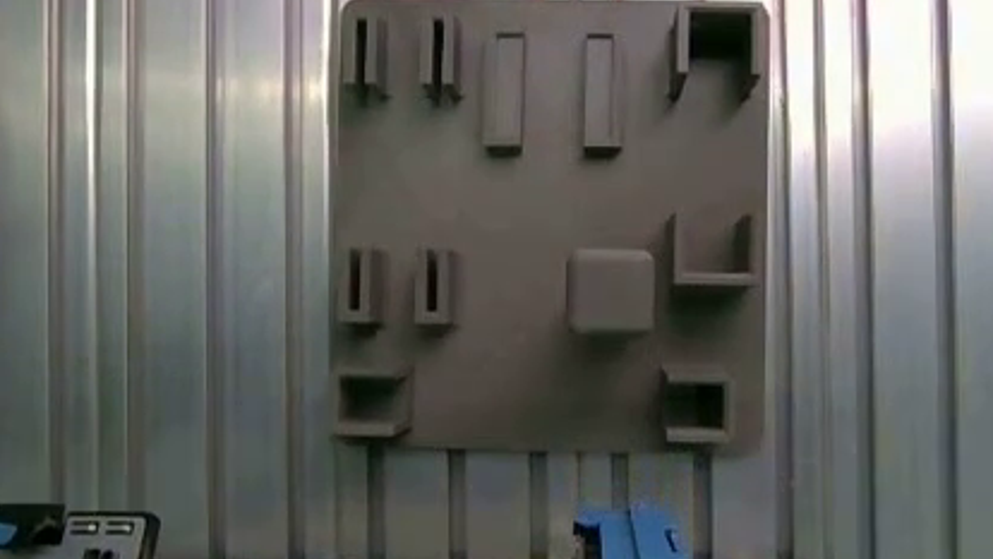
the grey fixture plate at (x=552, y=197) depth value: 0.452 m
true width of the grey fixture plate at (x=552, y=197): 0.203 m
